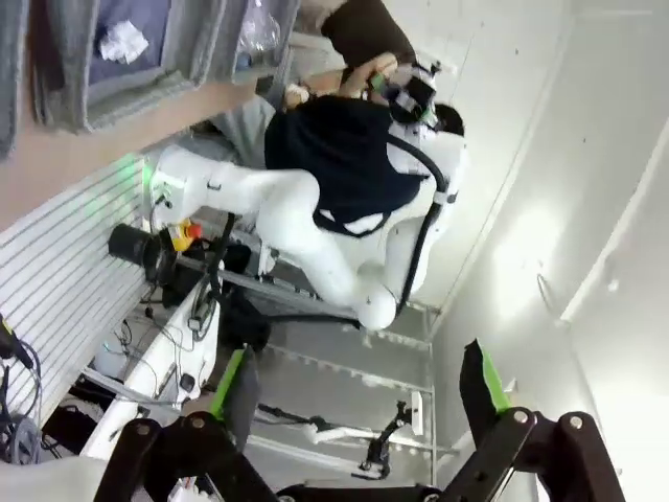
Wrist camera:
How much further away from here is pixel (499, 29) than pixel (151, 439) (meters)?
approximately 2.722 m
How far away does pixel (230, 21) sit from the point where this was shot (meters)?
approximately 0.528 m
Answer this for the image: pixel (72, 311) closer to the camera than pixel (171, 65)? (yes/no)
no
